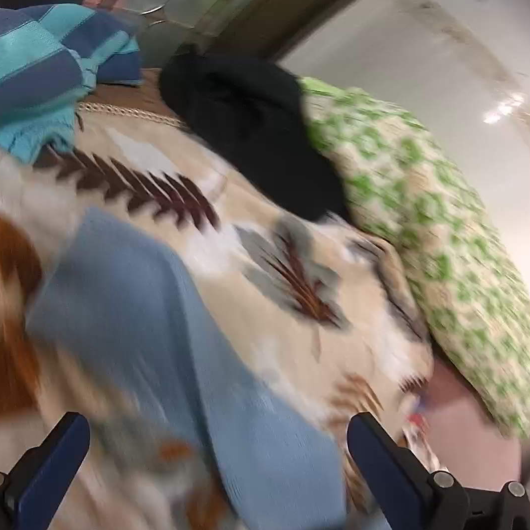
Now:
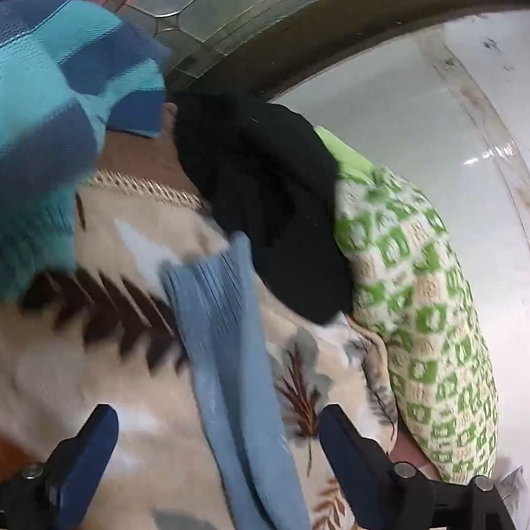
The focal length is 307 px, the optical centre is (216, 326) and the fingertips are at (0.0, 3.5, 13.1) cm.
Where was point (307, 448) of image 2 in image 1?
[312, 330]
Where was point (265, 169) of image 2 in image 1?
[236, 97]
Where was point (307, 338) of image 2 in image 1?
[298, 225]
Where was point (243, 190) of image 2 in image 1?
[215, 109]
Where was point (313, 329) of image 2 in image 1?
[305, 222]
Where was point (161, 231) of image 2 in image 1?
[144, 135]
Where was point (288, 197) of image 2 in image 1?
[257, 112]
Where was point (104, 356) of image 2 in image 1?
[91, 198]
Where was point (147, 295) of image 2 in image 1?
[130, 170]
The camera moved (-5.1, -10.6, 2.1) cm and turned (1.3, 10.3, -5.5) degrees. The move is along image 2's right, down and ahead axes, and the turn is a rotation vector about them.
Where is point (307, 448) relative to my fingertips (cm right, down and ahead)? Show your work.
In image 1: (312, 330)
Lens distortion: too large to triangulate
Depth ≈ 27.4 cm
Right of the camera ≈ 8.8 cm
Down from the camera ≈ 12.0 cm
From the fingertips = (right, down, depth) − fingertips = (8.8, 12.0, 27.4) − (0.0, 3.5, 13.1) = (8.8, 8.5, 14.3) cm
Between the fingers? no
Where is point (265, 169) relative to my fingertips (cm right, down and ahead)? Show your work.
In image 1: (236, 97)
Lens distortion: too large to triangulate
Depth ≈ 27.3 cm
Right of the camera ≈ 4.8 cm
Down from the camera ≈ -15.5 cm
From the fingertips = (right, down, depth) − fingertips = (4.8, -15.5, 27.3) − (0.0, 3.5, 13.1) = (4.8, -19.0, 14.2) cm
Between the fingers? no
